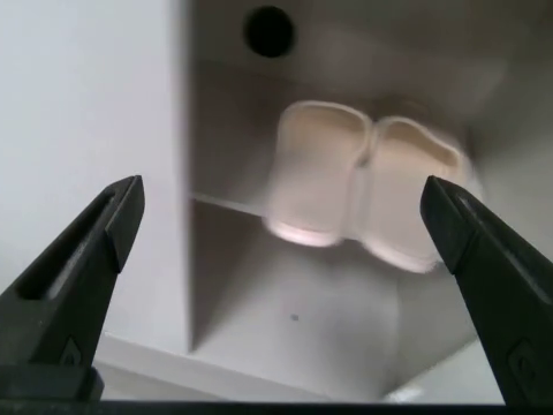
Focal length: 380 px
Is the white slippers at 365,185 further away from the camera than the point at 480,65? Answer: No
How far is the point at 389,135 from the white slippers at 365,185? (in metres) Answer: Around 0.060 metres.
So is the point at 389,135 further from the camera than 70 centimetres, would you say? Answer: No
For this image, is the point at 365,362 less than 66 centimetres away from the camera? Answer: Yes
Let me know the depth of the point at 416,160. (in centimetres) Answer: It's roughly 36.2 centimetres from the lens.
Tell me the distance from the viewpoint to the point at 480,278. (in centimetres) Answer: It's roughly 9.7 centimetres from the lens.
